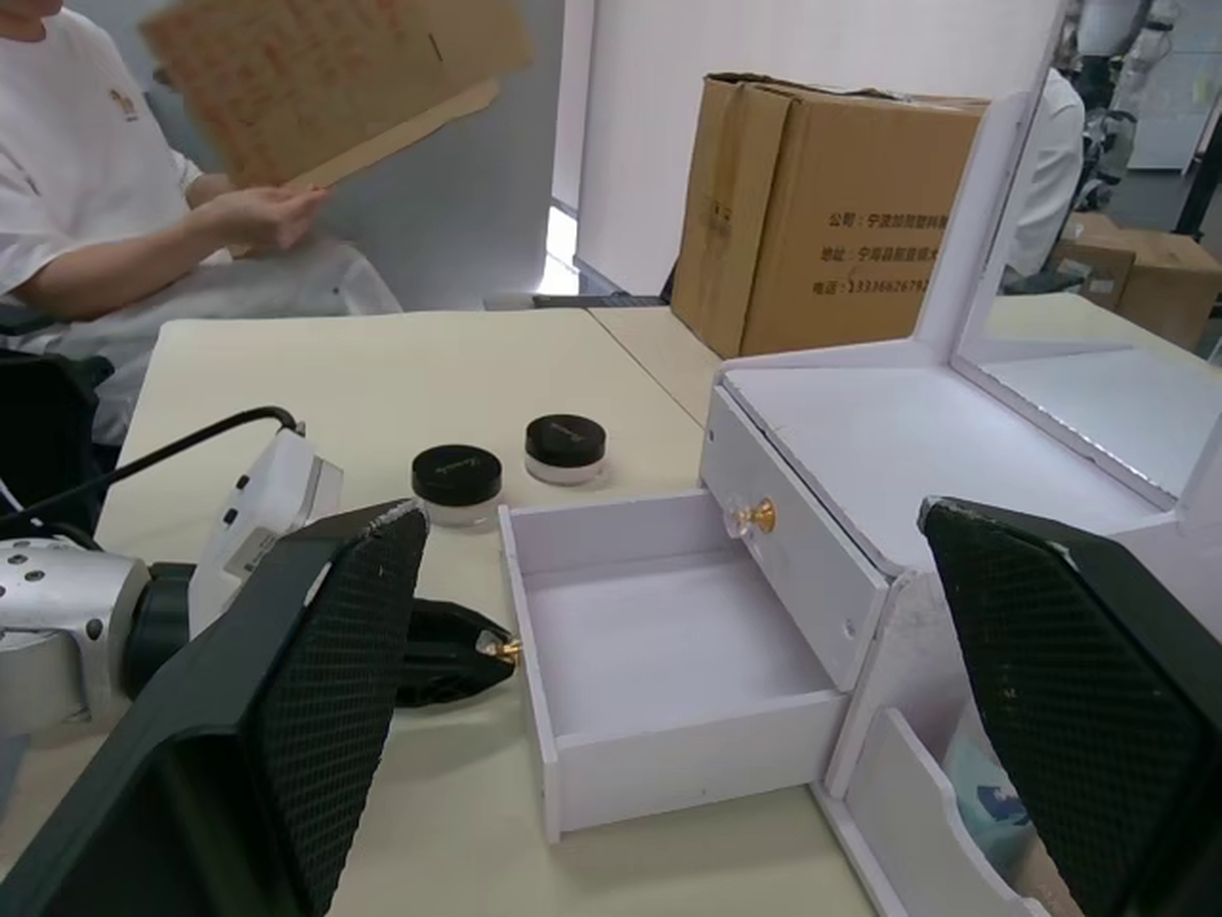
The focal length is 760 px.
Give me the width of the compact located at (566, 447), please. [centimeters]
5.0 centimeters

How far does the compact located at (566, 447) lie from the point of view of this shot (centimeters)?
46.9 centimeters

